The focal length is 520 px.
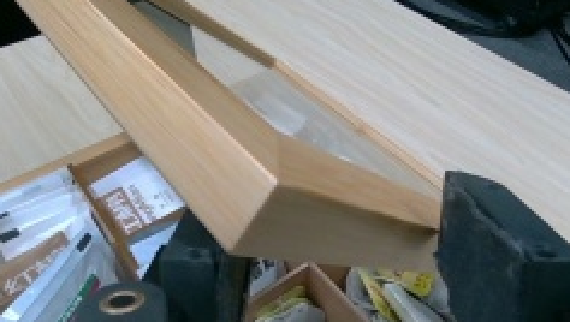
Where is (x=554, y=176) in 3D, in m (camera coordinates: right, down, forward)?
(0.213, 0.012, 0.404)

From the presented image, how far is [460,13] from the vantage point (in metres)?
1.829

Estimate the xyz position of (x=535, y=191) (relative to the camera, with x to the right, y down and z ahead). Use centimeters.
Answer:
(19.2, 2.3, 39.3)

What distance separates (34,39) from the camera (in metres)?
0.556

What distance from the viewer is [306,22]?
1.902ft

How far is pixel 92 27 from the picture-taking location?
0.098 meters

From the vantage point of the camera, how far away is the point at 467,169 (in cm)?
41.1

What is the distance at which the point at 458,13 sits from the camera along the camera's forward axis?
72.06 inches

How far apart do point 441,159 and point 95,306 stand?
1.256 ft

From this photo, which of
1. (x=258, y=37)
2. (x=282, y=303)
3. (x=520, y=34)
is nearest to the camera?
(x=282, y=303)

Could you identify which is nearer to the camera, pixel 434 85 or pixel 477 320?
pixel 477 320

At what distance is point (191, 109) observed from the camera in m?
0.079

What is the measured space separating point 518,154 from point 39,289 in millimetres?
361

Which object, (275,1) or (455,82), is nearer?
(455,82)

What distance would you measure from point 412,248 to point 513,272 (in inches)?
1.63

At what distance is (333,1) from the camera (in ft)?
2.026

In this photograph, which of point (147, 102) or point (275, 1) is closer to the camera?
point (147, 102)

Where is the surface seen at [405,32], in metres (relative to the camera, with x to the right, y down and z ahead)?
(0.131, -0.139, 0.565)

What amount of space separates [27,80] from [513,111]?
0.452 m

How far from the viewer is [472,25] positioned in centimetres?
177.5

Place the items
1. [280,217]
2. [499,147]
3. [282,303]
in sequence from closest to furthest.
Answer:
[280,217]
[282,303]
[499,147]

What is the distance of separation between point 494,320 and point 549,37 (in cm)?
193.5
